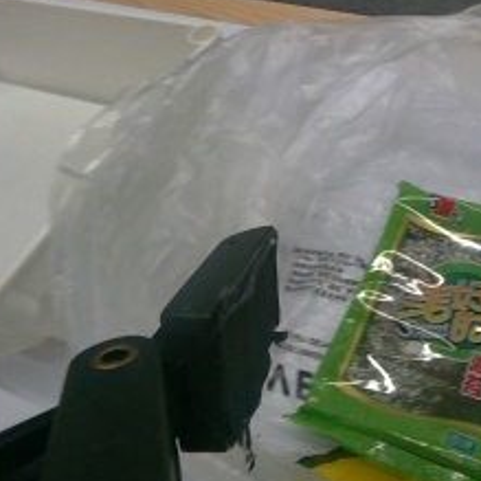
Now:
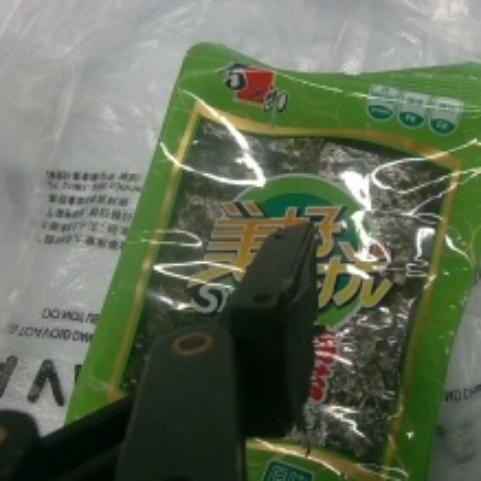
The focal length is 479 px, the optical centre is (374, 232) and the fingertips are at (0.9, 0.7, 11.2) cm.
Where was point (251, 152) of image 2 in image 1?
[438, 246]
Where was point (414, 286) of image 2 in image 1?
out of view
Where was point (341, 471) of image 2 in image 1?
out of view
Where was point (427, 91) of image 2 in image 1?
out of view
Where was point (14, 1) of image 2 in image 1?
[300, 148]
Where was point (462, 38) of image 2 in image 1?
out of view
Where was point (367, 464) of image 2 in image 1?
out of view
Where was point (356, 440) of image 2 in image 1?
out of view
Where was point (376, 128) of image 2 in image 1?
out of view
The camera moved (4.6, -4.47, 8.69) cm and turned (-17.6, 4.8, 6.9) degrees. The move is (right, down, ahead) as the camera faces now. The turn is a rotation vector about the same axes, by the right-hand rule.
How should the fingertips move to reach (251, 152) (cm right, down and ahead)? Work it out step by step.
Match in image 1: (438, 246)
Lens distortion: small
Corrected for the turn = (438, 246) rotated by (17.6, -4.8, -6.9) degrees = (391, 90)
Parallax in x = 391 - 251 = 140 px
Pixels from centre = 391 - 374 = 17 px
Depth = (focal length × move right - pixels from centre × move ahead) / parallax = (479 × 4.6 - 17 × 8.69) / 140 = (2203.4 - 147.73) / 140 = 2055.67 / 140 = 14.7 cm
Right of the camera = (x - centre x) × depth / focal length = (251 - 374) × 14.7 / 479 = -3.8 cm
Down from the camera = (y - centre y) × depth / focal length = (152 - 232) × 14.7 / 479 = -2.5 cm
Offset = (right, down, depth) - fingertips = (-3.8, -2.5, 14.7) - (0.9, 0.7, 11.2) = (-4.7, -3.2, 3.5) cm
Would closing now pinch that exact spot? no
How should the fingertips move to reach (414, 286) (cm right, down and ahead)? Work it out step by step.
Match in image 1: out of view, so can't triangulate
Depth ≈ 13.5 cm
Right of the camera = (x - centre x) × depth / focal length = (414 - 374) × 13.5 / 479 = 1.1 cm
Down from the camera = (y - centre y) × depth / focal length = (286 - 232) × 13.5 / 479 = 1.5 cm
Offset = (right, down, depth) - fingertips = (1.1, 1.5, 13.5) - (0.9, 0.7, 11.2) = (0.2, 0.8, 2.3) cm
Would closing now pinch that exact spot? no
